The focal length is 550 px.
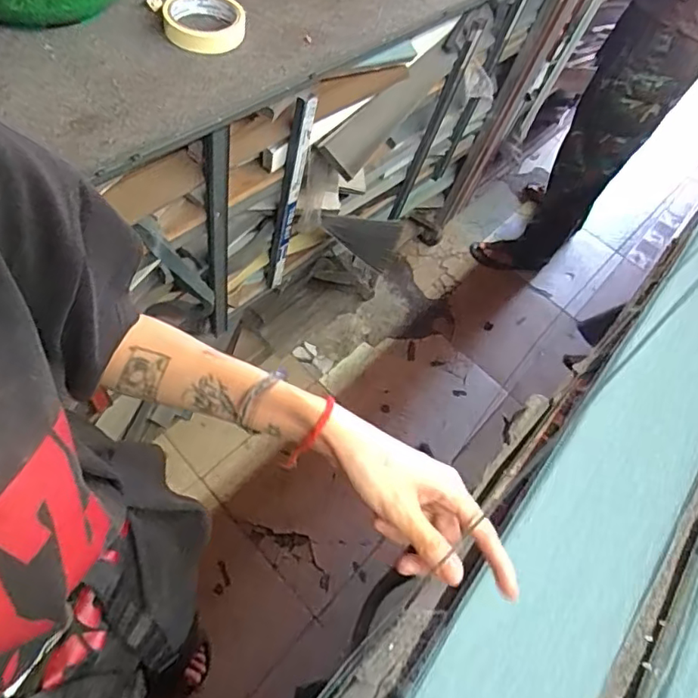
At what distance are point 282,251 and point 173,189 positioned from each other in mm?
347

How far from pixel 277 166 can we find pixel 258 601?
919 millimetres

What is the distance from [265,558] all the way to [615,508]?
0.94 m

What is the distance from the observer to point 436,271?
178.4 centimetres

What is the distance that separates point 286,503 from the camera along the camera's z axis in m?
1.35

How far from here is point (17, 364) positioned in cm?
22.6

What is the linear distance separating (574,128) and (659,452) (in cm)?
123.1

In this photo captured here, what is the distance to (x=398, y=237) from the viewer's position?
3.632 ft

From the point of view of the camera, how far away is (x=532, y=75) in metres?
1.26

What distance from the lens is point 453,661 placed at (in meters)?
0.43

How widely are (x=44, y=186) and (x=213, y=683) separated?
1175mm

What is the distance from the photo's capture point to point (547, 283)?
71.60 inches

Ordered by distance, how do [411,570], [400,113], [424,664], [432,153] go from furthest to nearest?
[432,153] > [400,113] > [424,664] > [411,570]

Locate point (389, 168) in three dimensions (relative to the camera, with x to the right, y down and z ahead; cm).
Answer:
(8.7, -39.9, 114.9)

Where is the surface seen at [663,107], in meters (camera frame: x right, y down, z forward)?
(0.782, -0.606, 1.317)

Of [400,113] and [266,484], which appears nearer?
[400,113]

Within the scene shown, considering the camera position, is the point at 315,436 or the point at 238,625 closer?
the point at 315,436

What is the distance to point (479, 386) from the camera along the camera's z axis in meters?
1.60

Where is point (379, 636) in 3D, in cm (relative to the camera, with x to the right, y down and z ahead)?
(2.1, 20.7, 44.5)

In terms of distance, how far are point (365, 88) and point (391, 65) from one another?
56 mm

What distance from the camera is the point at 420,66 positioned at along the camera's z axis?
0.91 m

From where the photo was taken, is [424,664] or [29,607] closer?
[29,607]

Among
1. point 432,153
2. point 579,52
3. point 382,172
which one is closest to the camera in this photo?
point 382,172
